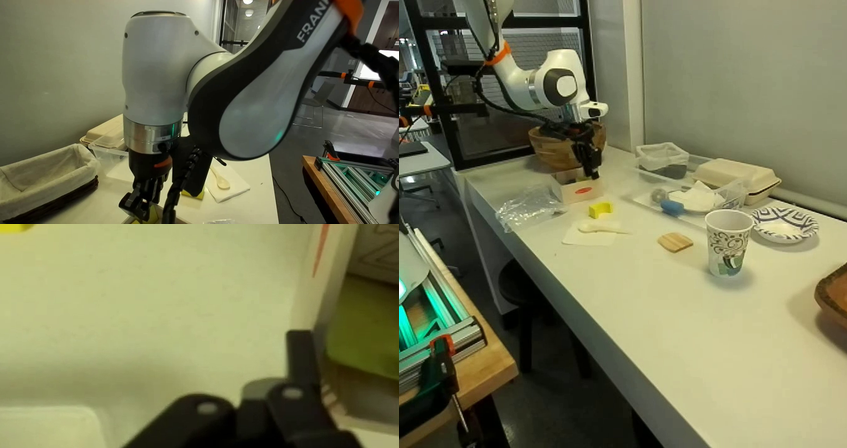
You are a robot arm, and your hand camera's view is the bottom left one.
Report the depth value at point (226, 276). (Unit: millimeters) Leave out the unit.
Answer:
226
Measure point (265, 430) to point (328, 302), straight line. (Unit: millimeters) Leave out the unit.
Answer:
51
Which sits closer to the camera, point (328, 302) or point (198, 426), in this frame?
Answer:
point (198, 426)
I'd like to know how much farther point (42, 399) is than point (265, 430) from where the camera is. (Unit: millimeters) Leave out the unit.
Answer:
150
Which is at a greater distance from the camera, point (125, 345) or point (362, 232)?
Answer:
point (125, 345)
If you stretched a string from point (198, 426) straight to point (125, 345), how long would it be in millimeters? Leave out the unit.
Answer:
139
